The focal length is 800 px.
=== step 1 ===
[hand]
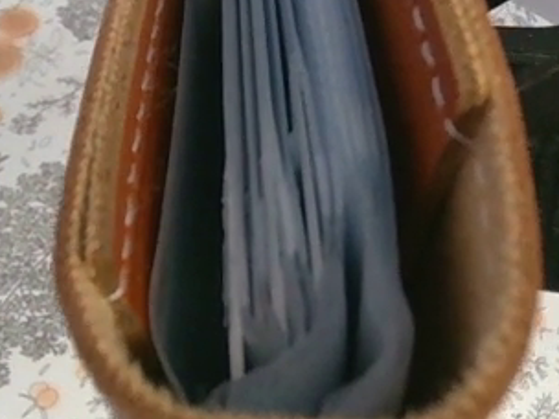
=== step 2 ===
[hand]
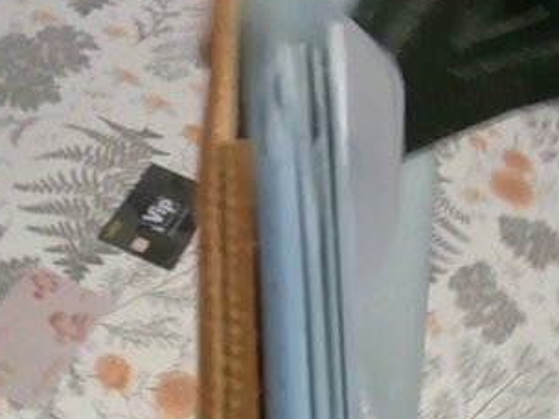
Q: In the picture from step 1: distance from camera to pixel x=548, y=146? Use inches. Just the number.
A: 2.9
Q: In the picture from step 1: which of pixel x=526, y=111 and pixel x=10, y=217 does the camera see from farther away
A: pixel x=10, y=217
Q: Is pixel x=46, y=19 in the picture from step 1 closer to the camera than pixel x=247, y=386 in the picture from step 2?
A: no
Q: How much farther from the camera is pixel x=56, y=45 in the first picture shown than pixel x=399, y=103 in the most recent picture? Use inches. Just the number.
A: 18.2
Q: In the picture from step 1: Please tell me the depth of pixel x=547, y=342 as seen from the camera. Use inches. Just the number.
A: 19.6
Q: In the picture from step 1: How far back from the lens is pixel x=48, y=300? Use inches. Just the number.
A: 17.0
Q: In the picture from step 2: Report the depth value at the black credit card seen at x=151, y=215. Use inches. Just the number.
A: 21.0
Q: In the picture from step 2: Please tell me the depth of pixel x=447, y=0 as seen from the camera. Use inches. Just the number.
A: 3.5
